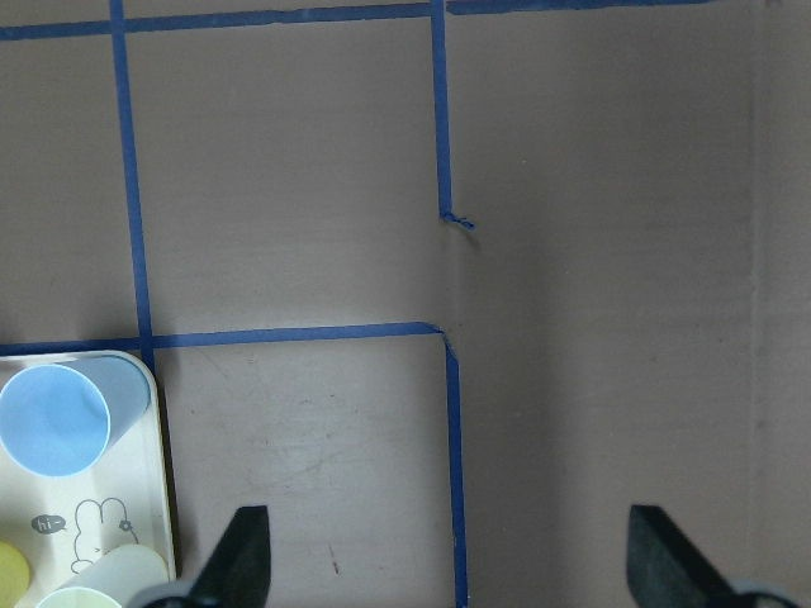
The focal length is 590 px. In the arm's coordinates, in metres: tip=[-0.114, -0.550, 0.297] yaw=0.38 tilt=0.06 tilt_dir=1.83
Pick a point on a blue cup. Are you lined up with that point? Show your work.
Blue cup: pixel (66, 412)
Spot straight below the gripper: (425, 360)
Gap right in the picture ≈ -0.272 m
Gap up in the picture ≈ -0.030 m
Picture right, in the arm's axes = (cos(yaw), sin(yaw)) = (cos(0.38), sin(0.38)) = (0.929, 0.371)
Picture up, in the arm's axes = (-sin(yaw), cos(yaw)) = (-0.371, 0.929)
Move = gap right * picture right + gap up * picture up = -0.272 * (0.929, 0.371) + (-0.030) * (-0.371, 0.929) = (-0.242, -0.129) m
New position = tip + move = (-0.114, -0.550) + (-0.242, -0.129) = (-0.356, -0.679) m
Length of the move = sqrt((-0.242)^2 + (-0.129)^2) = 0.274 m
Lined up (within 0.02 m)? 0.274 >= 0.02, so no
